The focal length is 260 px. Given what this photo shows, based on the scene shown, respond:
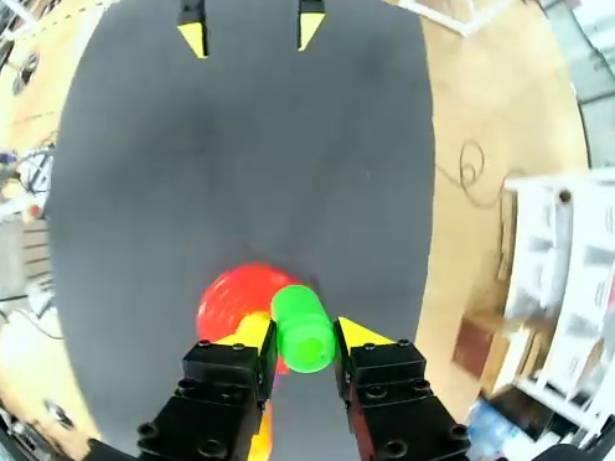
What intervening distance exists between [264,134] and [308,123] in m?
0.06

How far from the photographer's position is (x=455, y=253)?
4.107 feet

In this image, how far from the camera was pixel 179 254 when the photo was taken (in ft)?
1.14

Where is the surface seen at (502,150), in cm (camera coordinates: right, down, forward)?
(121.9, -50.1, 125.3)

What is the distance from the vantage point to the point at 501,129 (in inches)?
49.06

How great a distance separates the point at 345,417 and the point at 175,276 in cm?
38.8

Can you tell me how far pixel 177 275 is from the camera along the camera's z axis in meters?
0.35

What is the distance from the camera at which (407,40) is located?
354 mm

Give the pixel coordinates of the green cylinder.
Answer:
[301,329]

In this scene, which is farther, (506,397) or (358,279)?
(506,397)

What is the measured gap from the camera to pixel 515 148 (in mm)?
1265

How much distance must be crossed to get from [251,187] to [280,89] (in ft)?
0.50

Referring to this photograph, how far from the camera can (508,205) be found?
4.182ft

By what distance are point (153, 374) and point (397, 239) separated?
0.47 m

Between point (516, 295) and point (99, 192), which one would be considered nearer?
point (99, 192)

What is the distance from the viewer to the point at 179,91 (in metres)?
0.33

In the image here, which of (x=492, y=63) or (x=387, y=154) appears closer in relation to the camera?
(x=387, y=154)

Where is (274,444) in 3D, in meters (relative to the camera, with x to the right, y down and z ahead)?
(-0.068, 0.424, 0.388)
